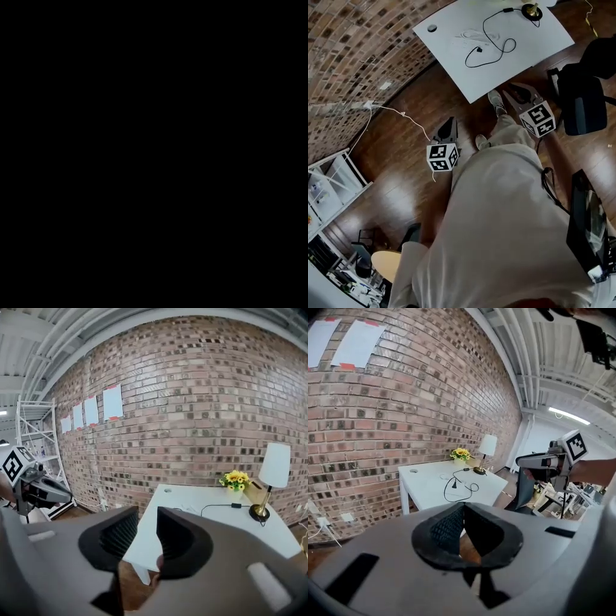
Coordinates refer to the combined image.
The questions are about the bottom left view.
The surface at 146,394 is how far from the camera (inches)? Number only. 25.2
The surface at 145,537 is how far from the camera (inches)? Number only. 13.7
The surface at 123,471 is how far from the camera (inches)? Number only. 35.1
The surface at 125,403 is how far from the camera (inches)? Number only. 27.6
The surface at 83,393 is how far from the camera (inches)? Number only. 30.6
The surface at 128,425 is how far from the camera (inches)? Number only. 29.5
